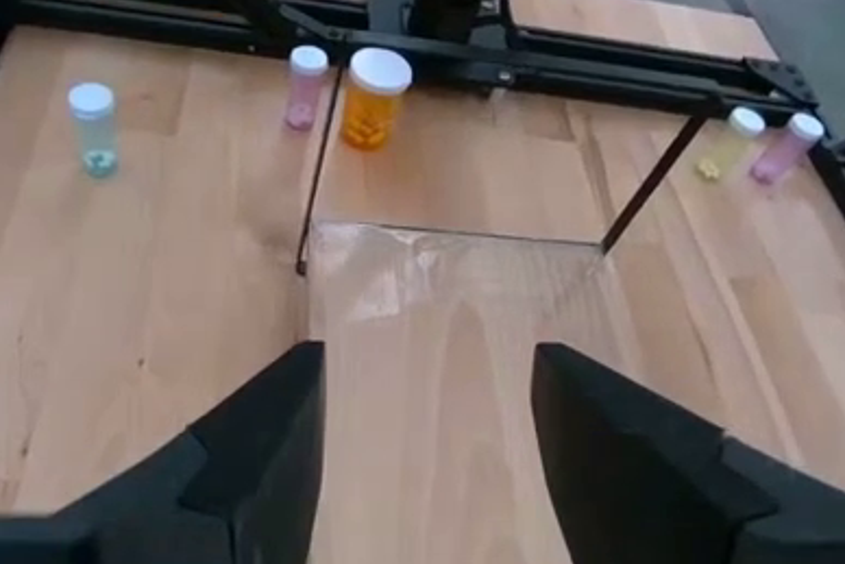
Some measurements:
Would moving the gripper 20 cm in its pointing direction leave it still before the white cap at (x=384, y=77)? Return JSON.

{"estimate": true}

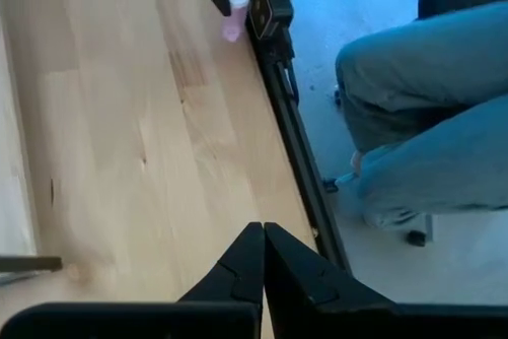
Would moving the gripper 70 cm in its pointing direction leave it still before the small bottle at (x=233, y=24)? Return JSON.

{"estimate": false}

